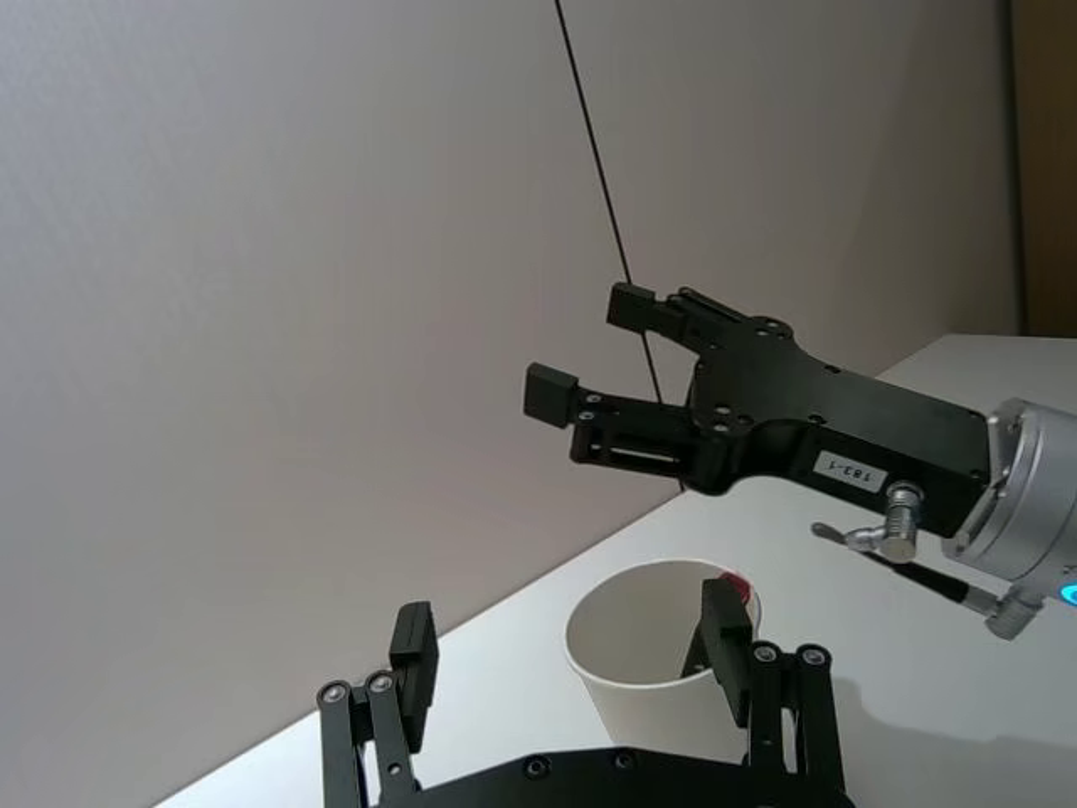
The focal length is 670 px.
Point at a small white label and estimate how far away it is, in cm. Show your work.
Location: (850, 473)
Edges: (817, 461), (882, 483)
Size in the image = √((882 - 817)² + (483 - 461)²) = 69 px
Actual size ≈ 2.1 cm
Depth = focal length · actual size / size in the image = 670 · 2.1 / 69 = 20.4 cm
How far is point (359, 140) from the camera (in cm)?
43.7
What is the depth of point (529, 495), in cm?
52.6
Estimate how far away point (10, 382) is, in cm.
35.6
